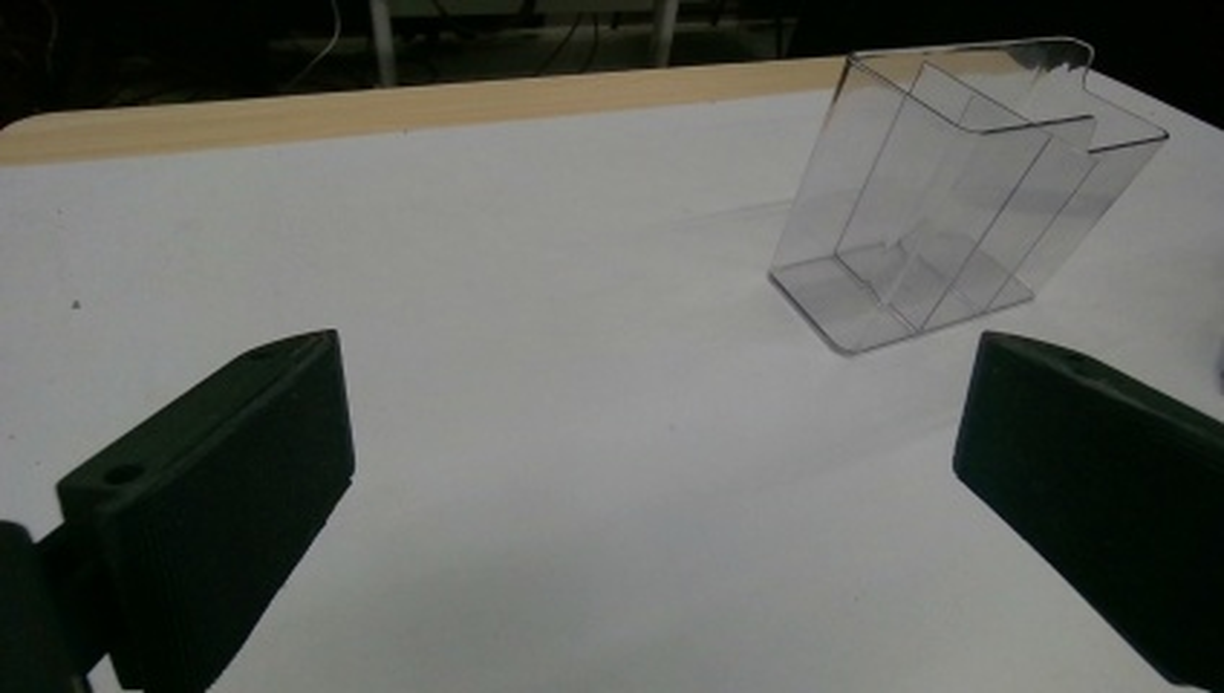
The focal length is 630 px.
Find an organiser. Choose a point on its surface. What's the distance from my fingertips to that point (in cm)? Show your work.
Where the fingertips would meet: at (668, 358), depth ~ 11.2 cm
Organiser: at (954, 186), depth ~ 20.5 cm
Ahead = object depth - fingertip depth = 20.5 - 11.2 = 9.3 cm
Right of the fingertips ~ 10.2 cm
Down from the fingertips ~ -5.5 cm
Straight-line distance = sqrt(ahead**2 + right**2 + down**2) = sqrt(9.3**2 + 10.2**2 + (-5.5)**2) = 14.9 cm
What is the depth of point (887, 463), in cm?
22.8
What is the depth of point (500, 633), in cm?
17.3
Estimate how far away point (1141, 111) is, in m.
0.510
